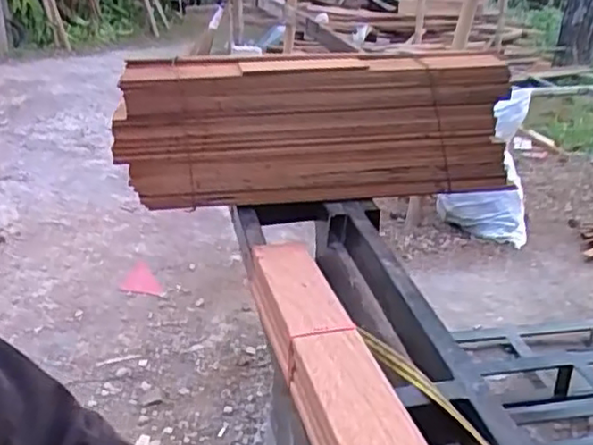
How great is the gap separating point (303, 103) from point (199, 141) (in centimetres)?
17.5

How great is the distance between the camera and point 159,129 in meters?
1.003

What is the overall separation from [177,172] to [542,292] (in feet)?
5.552

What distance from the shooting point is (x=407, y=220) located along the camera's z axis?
2.793 metres

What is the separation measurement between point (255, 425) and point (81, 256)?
42.73 inches

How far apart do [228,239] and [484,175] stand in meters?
1.438

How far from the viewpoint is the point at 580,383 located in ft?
5.559

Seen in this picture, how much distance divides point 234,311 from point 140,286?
1.152ft

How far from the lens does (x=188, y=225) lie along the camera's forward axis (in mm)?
2525

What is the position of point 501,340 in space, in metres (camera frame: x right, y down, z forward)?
(0.610, 0.352, 1.965)

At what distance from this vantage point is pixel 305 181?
1083 mm

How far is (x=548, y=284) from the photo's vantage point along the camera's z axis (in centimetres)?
242.5

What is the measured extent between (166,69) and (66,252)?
1.489 m

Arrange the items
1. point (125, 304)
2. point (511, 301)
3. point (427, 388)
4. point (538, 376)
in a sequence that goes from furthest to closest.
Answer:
point (511, 301), point (125, 304), point (538, 376), point (427, 388)

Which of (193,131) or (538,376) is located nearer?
(193,131)

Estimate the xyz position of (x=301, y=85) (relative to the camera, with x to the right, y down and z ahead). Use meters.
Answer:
(0.008, -0.215, 1.035)

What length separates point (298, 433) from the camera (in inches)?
55.05

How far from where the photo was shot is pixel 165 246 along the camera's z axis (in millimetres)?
2440

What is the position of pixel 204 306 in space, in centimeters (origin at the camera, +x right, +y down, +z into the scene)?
(-28.4, 25.7, 202.9)

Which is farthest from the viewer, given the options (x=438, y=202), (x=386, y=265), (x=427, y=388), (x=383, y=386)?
(x=438, y=202)

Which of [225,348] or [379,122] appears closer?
[379,122]

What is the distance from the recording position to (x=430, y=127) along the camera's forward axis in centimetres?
109.5
